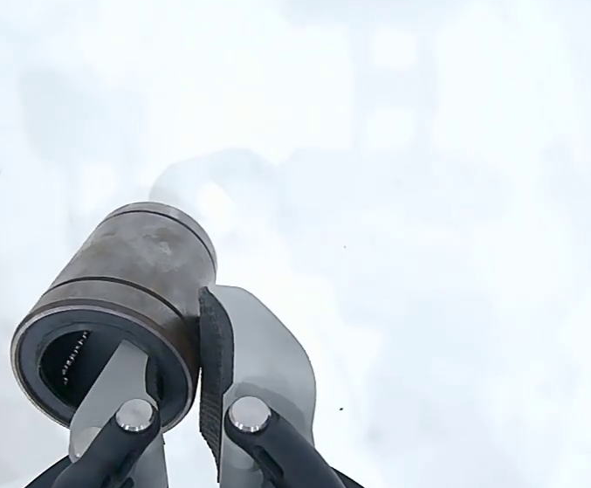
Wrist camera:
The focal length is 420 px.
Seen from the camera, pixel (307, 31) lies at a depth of 0.18 m.
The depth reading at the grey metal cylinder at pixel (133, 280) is 0.11 m.
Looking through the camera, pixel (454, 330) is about 0.22 m away.
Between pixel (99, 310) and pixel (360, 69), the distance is 0.14 m.
